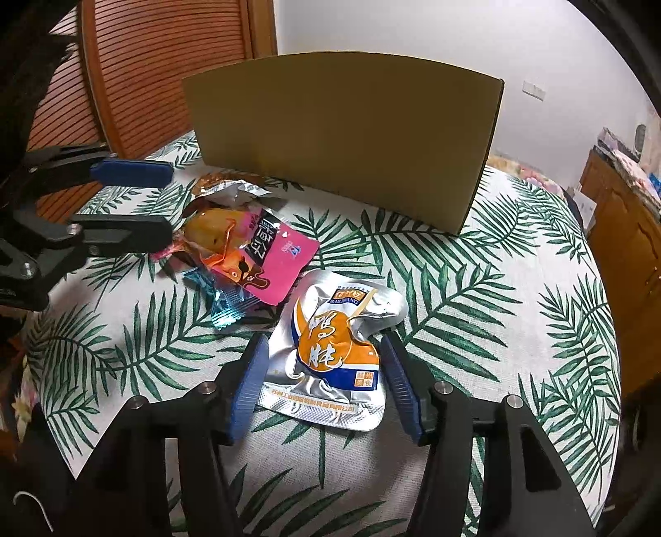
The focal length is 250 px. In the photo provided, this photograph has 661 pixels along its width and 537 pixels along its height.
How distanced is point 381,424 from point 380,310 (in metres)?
0.057

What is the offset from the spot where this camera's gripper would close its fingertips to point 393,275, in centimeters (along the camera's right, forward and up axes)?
(4.3, 2.6, 3.5)

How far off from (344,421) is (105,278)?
223mm

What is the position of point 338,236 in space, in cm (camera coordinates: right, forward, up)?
(1.1, 18.3, 2.7)

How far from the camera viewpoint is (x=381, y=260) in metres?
0.166

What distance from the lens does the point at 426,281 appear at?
0.498 ft

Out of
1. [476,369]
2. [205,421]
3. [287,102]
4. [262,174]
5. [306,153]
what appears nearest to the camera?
[205,421]

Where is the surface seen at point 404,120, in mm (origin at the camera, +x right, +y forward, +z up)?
(52, 136, 99)

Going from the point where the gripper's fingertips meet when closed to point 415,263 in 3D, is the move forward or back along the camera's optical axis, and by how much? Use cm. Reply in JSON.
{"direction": "forward", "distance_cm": 3.5}

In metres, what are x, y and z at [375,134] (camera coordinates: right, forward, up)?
(0.036, 0.155, 0.097)

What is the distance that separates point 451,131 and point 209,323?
0.189 meters

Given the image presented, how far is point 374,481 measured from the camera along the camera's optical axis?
83 mm

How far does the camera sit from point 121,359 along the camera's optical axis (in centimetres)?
11.9

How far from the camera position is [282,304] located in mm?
145

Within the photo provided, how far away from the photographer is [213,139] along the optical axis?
0.241 meters

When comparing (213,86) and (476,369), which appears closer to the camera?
(476,369)

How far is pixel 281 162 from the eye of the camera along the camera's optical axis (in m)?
0.223

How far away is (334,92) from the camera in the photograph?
0.471 feet

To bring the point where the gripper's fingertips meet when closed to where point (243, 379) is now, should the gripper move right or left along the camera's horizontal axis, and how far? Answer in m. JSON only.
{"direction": "left", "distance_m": 0.030}

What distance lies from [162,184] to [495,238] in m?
0.258

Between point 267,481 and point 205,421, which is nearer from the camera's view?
point 205,421

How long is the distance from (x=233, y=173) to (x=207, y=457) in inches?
10.86

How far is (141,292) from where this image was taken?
6.09 inches

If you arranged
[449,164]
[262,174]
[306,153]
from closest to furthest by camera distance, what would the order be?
1. [449,164]
2. [306,153]
3. [262,174]

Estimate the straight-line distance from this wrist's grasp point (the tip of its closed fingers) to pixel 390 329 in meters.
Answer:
0.036

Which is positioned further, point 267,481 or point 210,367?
point 210,367

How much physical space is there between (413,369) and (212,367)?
10.0cm
